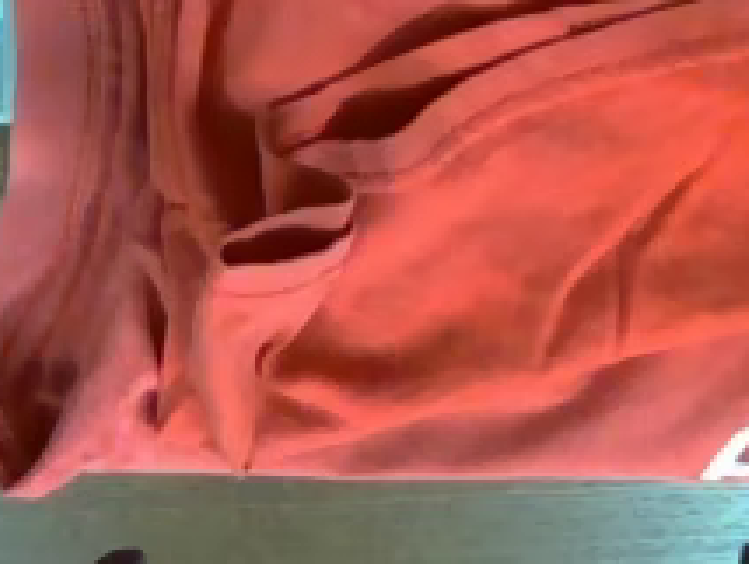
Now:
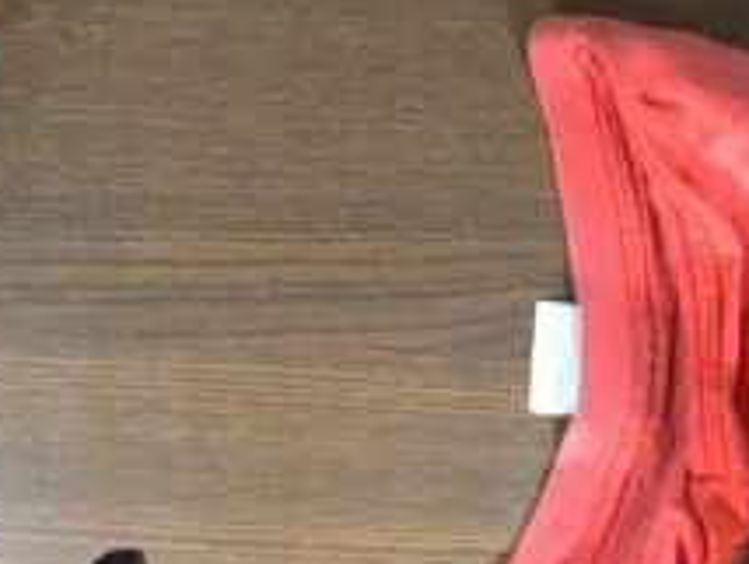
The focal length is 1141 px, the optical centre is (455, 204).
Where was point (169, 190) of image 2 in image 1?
out of view
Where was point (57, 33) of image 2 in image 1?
out of view
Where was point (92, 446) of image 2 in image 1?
out of view
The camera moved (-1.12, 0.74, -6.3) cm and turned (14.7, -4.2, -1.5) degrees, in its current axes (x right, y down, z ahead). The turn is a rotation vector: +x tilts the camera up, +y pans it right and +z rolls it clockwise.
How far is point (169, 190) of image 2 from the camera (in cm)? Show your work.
Match in image 1: out of view, so can't triangulate
Depth by eye ≈ 33.4 cm
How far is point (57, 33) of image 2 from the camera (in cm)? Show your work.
Match in image 1: out of view, so can't triangulate
Depth by eye ≈ 32.8 cm
